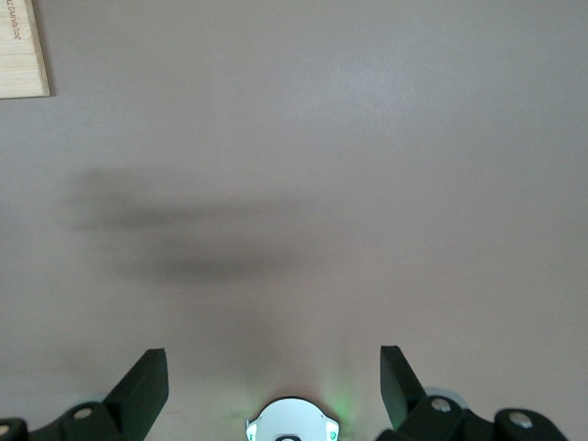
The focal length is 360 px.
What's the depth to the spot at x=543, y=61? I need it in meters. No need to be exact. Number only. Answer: 0.56
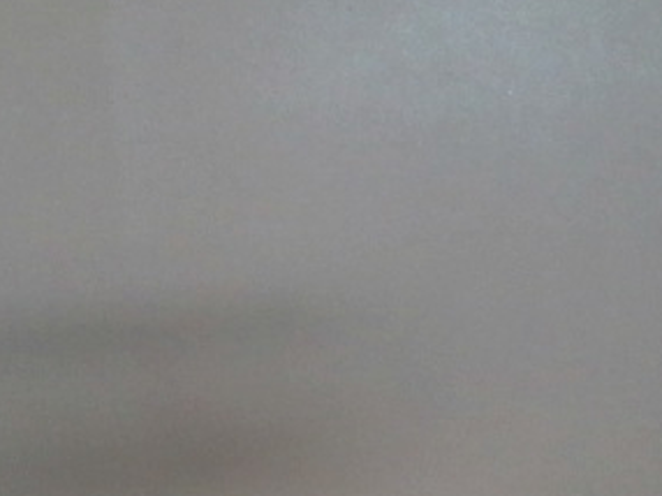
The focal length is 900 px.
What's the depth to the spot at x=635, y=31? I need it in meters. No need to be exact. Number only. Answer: 0.61
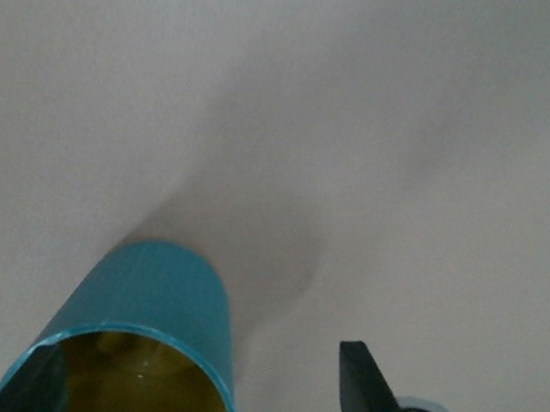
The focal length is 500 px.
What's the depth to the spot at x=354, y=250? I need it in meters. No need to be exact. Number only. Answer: 0.26
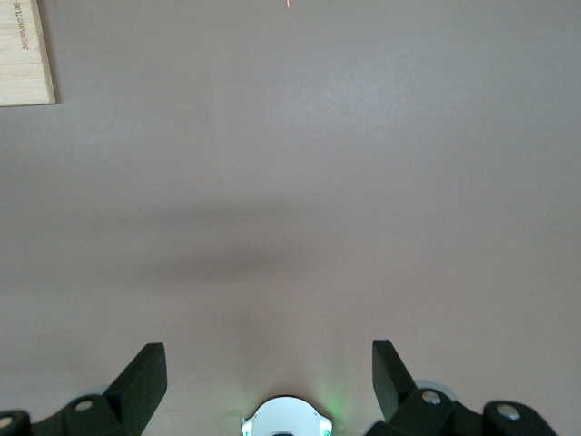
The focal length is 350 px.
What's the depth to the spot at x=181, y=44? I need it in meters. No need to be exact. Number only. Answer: 0.58
